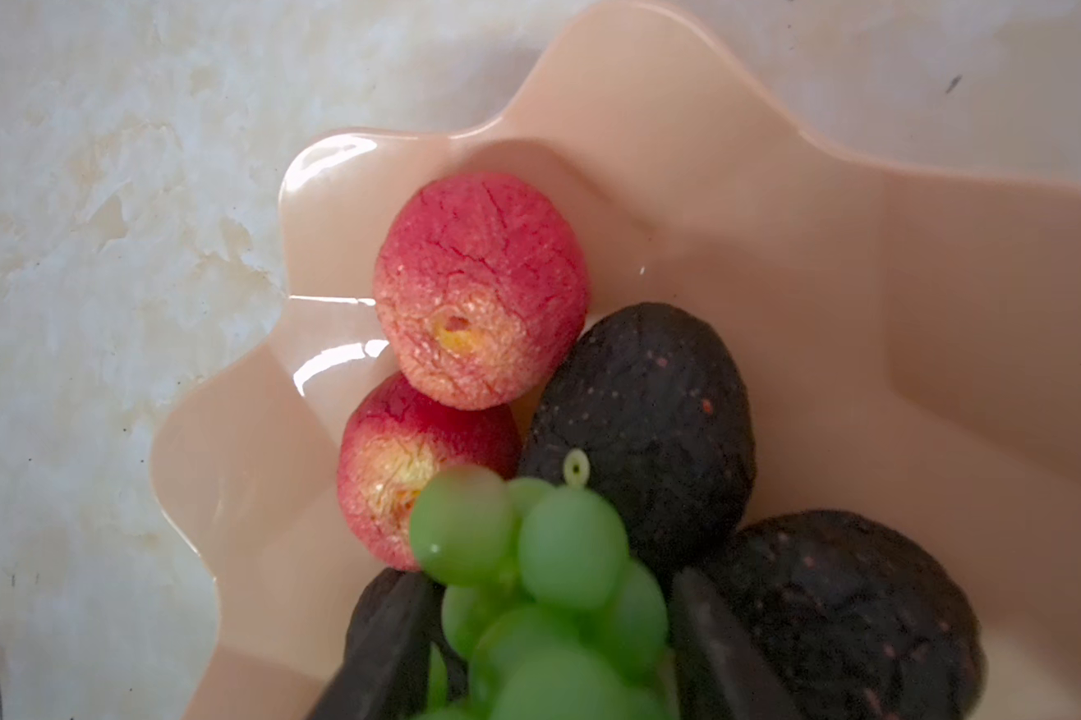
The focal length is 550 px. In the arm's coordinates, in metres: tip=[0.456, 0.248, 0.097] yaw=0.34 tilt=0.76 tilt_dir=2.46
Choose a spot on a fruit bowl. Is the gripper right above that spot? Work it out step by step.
Fruit bowl: pixel (982, 337)
Going straight down, the gripper lands at: (540, 601)
Error right in the picture ≈ 0.073 m
Error up in the picture ≈ 0.042 m
Picture right, in the arm's axes = (cos(yaw), sin(yaw)) = (cos(0.34), sin(0.34)) = (0.943, 0.333)
Picture up, in the arm's axes = (-sin(yaw), cos(yaw)) = (-0.333, 0.943)
Move = error right · picture right + error up · picture up = 0.073 · (0.943, 0.333) + 0.042 · (-0.333, 0.943) = (0.055, 0.064) m
New position = tip + move = (0.456, 0.248) + (0.055, 0.064) = (0.511, 0.312) m
Distance to move = √(0.055² + 0.064²) = 0.084 m
Lined up (within 0.02 m)? 0.084 ≥ 0.02, so no
